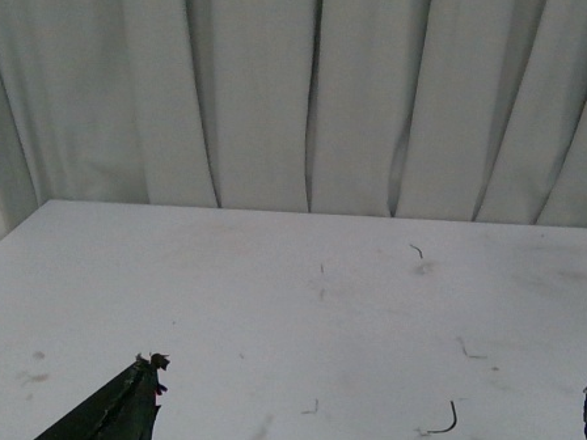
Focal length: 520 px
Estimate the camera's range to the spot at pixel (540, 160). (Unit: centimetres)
64.6 cm
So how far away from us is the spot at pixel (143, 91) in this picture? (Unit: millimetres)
625 mm
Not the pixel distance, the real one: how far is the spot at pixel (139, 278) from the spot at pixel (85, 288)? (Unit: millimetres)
56 mm
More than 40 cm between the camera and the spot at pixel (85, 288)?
yep
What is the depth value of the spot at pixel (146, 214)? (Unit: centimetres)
71.9 cm
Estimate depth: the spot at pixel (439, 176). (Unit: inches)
26.3 in
